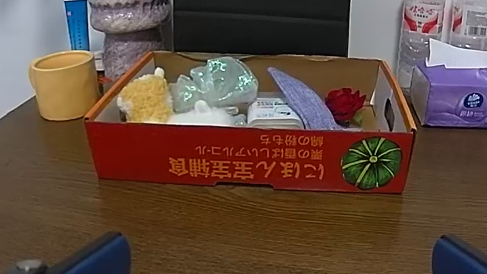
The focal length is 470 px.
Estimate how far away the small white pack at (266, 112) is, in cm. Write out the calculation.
Physical size ≈ 5.3 cm
Opposite edges: (249, 112), (296, 113)
Apparent size = √((296 - 249)² + (113 - 112)²) = 47 px
Distance from the camera = focal length × physical size / apparent size = 470 × 5.3 / 47 = 53.0 cm
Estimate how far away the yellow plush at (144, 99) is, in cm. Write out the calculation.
Physical size ≈ 5.7 cm
Opposite edges: (118, 105), (170, 95)
Apparent size = √((170 - 118)² + (105 - 95)²) = 53 px
Distance from the camera = focal length × physical size / apparent size = 470 × 5.7 / 53 = 50.5 cm
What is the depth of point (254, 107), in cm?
53.8
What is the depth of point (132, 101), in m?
0.47
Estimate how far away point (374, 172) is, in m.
0.45
